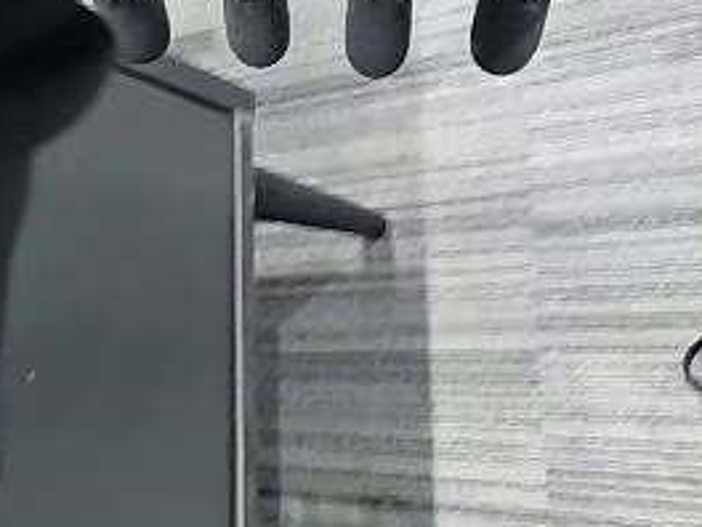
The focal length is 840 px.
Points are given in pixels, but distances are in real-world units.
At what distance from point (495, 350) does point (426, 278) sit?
0.076m

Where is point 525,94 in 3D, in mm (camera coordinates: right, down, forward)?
(127, -124, 618)

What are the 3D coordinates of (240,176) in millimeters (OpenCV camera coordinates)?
(-57, -45, 431)

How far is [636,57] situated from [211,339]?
36.6 centimetres

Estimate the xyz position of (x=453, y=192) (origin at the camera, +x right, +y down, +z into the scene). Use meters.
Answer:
(0.077, -0.054, 0.636)

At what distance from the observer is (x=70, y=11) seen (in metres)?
0.065

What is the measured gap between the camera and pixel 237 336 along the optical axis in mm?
422

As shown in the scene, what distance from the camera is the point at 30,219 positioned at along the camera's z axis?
0.311 m

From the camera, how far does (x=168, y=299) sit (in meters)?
0.379

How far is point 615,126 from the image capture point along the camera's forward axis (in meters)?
0.587

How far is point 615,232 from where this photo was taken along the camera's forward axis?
0.582 meters

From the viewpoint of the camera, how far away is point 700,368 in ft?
1.818

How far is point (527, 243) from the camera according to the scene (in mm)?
608

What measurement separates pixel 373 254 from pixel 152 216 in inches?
12.23

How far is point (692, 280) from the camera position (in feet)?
1.833
